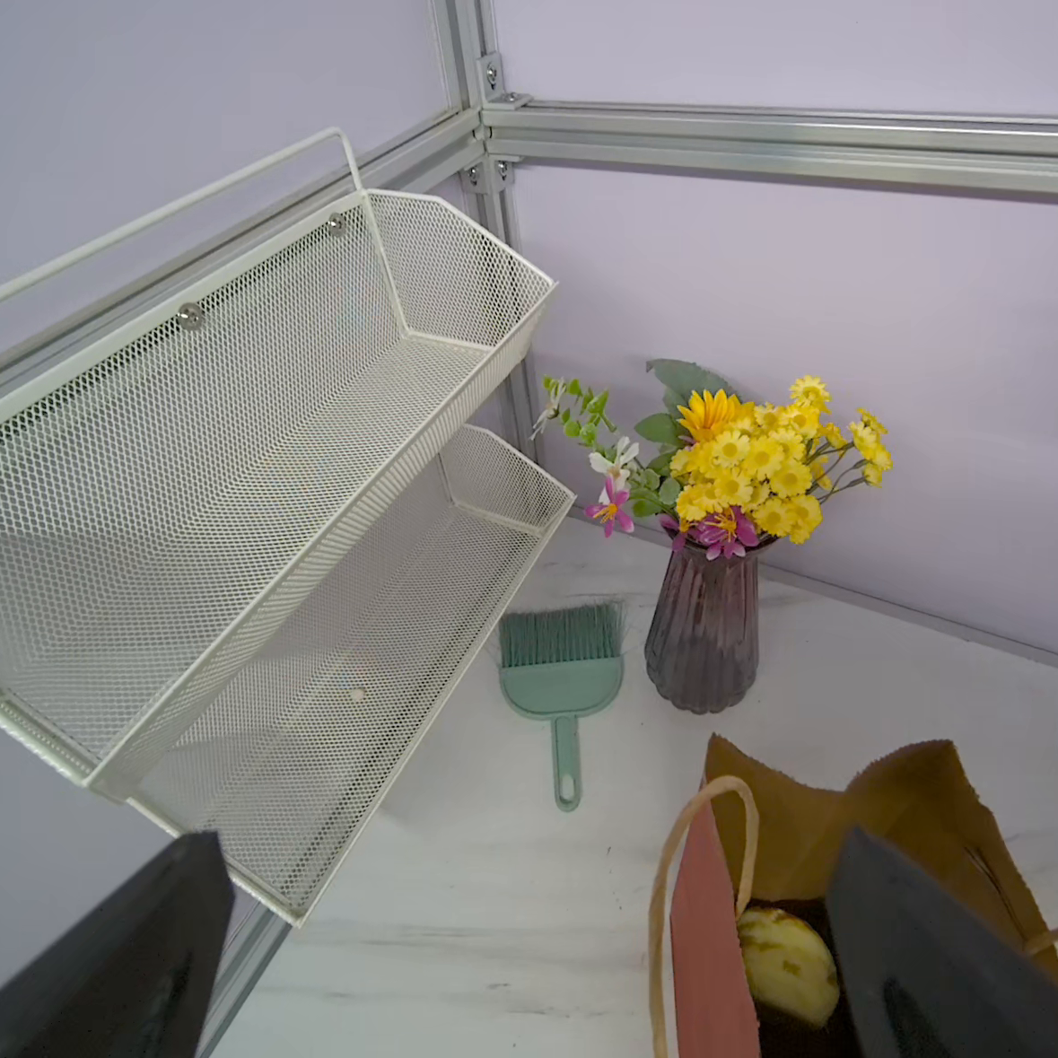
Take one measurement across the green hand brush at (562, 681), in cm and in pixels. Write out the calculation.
Real span: about 18.8 cm
Edges: (561, 609), (564, 810)
Span in the image = sqrt((564 - 561)^2 + (810 - 609)^2) = 201 px
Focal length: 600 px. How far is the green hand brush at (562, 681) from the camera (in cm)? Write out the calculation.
Distance = focal length * real span / span in the image = 600 * 18.8 / 201 = 56.1 cm
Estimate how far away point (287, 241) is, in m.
0.36
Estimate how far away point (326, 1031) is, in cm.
43.1
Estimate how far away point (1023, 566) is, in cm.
53.6
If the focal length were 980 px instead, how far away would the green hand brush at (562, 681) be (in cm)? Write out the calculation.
Distance = focal length * real span / span in the image = 980 * 18.8 / 201 = 91.7 cm
